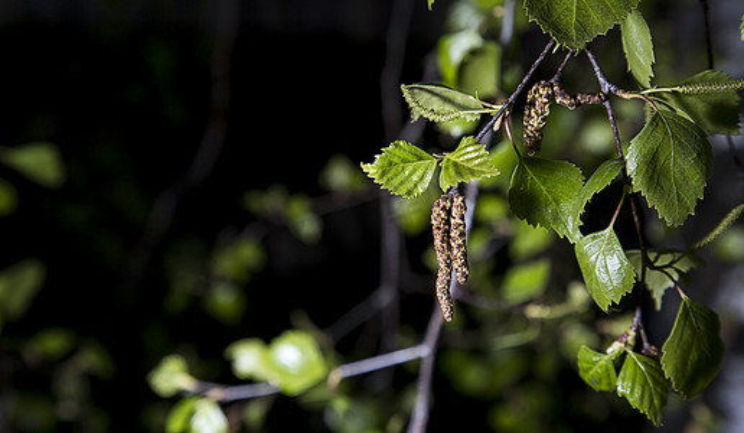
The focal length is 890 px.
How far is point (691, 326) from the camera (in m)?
0.258
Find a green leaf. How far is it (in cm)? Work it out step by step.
Pixel: (669, 165)
Edge pixels: (665, 110), (675, 224)
Size in pixels = √((675 - 665)² + (224 - 110)²) = 114 px
Real size ≈ 3.1 cm
Distance from the camera = focal length × real size / size in pixels = 890 × 3.1 / 114 = 24.2 cm
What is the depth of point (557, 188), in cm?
25.6
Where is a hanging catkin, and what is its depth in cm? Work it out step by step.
Pixel: (443, 253)
Edge pixels: (440, 197), (447, 321)
Size in pixels = √((447 - 440)² + (321 - 197)²) = 124 px
Real size ≈ 3.5 cm
Distance from the camera = focal length × real size / size in pixels = 890 × 3.5 / 124 = 25.1 cm
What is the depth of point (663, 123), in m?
0.242
